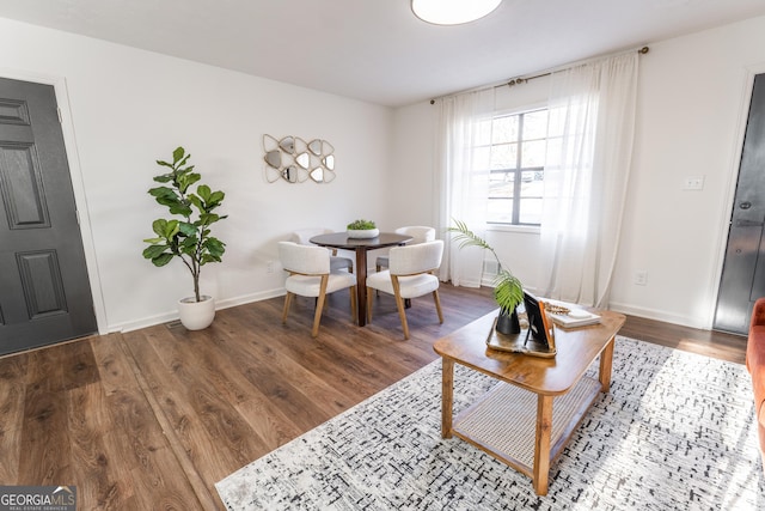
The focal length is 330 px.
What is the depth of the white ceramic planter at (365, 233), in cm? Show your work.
Endpoints: (347, 234), (379, 233)
Real size ≈ 31.7 cm
Size in pixels = sqrt((379 - 347)^2 + (234 - 233)^2) = 32 px
Distance from the camera = focal length * real size / size in pixels = 330 * 31.7 / 32 = 326.9 cm
